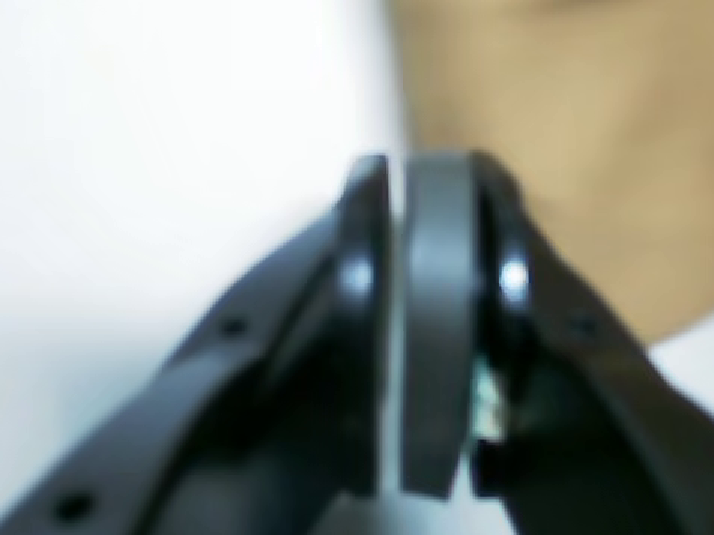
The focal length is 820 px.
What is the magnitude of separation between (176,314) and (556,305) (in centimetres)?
7.8

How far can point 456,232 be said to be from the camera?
0.315 ft

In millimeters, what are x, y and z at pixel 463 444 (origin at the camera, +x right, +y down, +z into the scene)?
(13, 22, 101)

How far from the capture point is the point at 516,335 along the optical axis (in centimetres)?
9.1

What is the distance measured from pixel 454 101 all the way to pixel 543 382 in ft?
0.230

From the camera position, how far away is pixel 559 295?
0.298 ft

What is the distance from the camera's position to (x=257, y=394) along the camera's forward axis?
3.23 inches

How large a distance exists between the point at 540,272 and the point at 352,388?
2.6 cm

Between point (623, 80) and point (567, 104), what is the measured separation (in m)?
0.012

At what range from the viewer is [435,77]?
0.139 meters

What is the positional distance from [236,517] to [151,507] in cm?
1.5

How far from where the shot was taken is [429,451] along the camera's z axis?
0.101m

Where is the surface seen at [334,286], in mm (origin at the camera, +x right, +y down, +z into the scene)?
(-2, 2, 94)

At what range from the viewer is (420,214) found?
9.8 centimetres

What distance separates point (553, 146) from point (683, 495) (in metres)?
0.100

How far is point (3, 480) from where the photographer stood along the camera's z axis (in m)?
0.157

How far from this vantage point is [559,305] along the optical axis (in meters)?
0.089

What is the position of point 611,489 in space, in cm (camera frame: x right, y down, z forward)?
(2.3, 2.0, 7.2)
